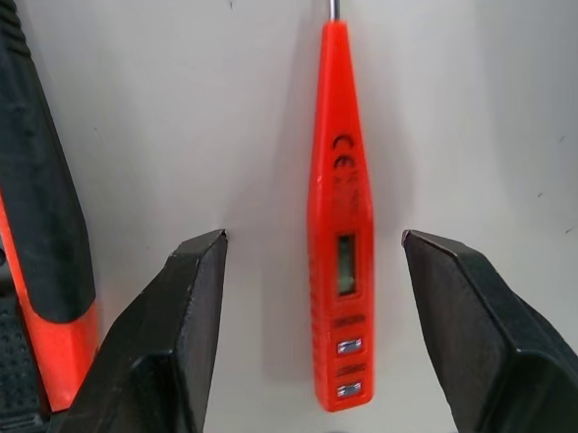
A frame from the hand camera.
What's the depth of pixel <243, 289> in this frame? Approximately 0.108 m.
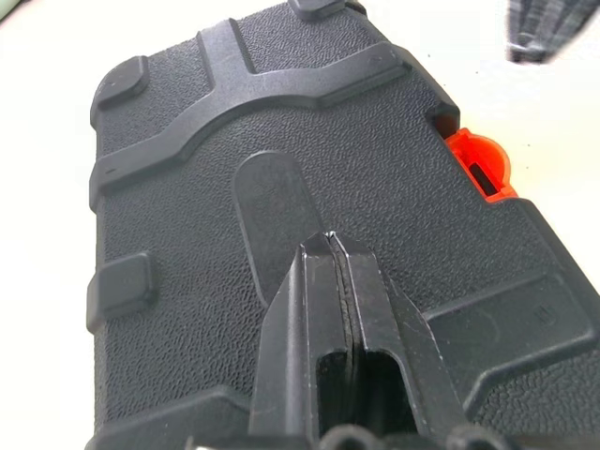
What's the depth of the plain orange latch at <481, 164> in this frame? Approximately 0.127 m.
